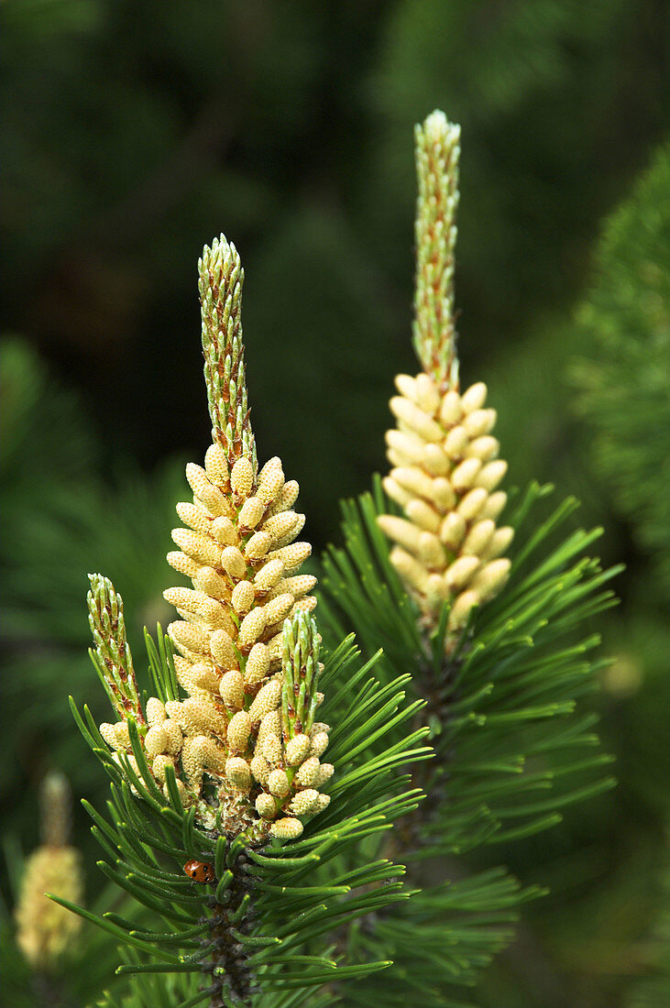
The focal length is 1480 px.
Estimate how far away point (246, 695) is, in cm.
29.5
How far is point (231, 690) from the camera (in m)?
0.290
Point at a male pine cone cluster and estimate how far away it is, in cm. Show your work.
Pixel: (231, 613)
Edges: (221, 240), (236, 829)
Span in pixels = √((236 - 221)² + (829 - 240)²) = 589 px
Actual span ≈ 11.6 cm
Distance = focal length × actual span / span in pixels = 1480 × 11.6 / 589 = 29.1 cm
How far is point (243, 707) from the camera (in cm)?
29.4
